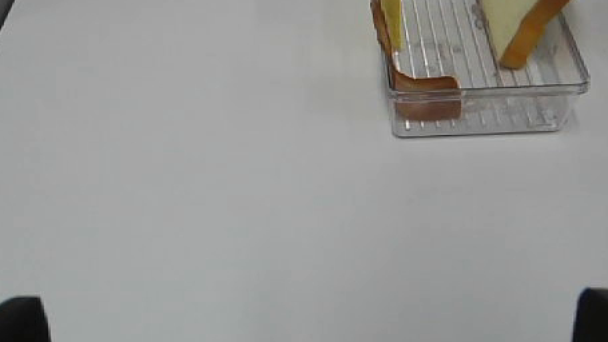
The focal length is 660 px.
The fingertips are 243 millimeters off the tabletop.
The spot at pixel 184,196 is 0 millimeters above the tabletop.
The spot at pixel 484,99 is 32 millimeters above the tabletop.
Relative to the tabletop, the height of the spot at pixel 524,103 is 26 millimeters.
